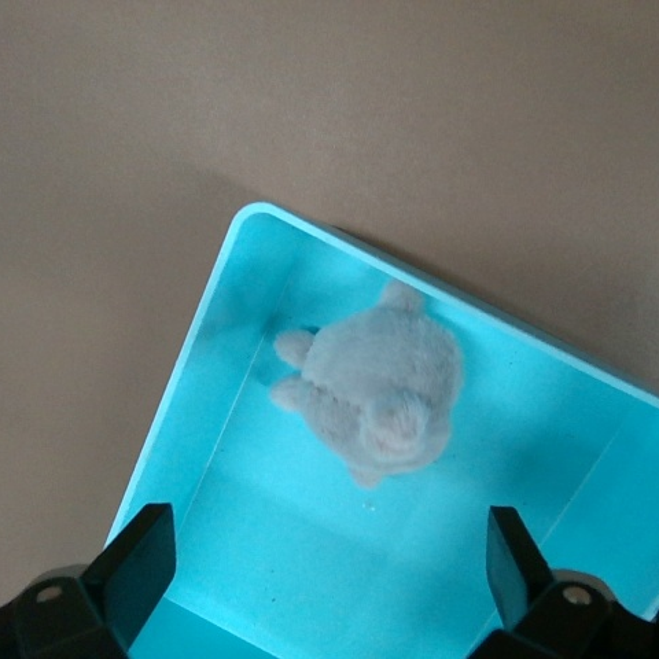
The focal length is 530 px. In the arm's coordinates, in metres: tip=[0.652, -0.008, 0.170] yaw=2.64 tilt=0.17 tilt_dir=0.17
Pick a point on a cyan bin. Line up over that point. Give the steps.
Cyan bin: pixel (197, 398)
Going straight down, the gripper lands at: (363, 441)
Error right in the image ~ -0.093 m
Error up in the image ~ 0.009 m
Image right, in the arm's axes = (cos(yaw), sin(yaw)) = (cos(2.64), sin(2.64)) = (-0.877, 0.481)
Image up, in the arm's axes = (-sin(yaw), cos(yaw)) = (-0.481, -0.877)
Move = error right * image right + error up * image up = -0.093 * (-0.877, 0.481) + 0.009 * (-0.481, -0.877) = (0.077, -0.053) m
New position = tip + move = (0.652, -0.008) + (0.077, -0.053) = (0.729, -0.061) m
Distance to move = sqrt(0.077**2 + (-0.053)**2) = 0.093 m
Lined up before moving (within 0.02 m)? 0.093 >= 0.02, so no
